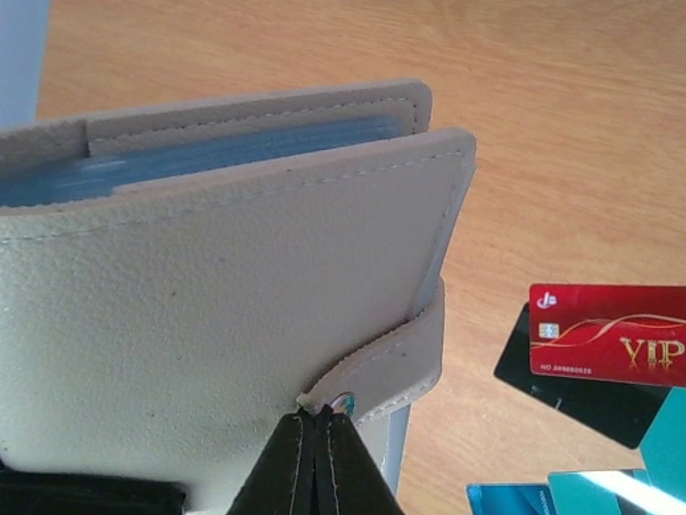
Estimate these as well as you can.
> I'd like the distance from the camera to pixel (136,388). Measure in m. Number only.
0.074
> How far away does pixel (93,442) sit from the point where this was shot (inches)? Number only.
3.1
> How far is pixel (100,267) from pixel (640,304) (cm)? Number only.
30.2
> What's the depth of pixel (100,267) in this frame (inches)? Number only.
2.4
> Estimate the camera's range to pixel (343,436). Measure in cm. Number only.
8.1
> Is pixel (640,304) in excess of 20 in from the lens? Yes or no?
No
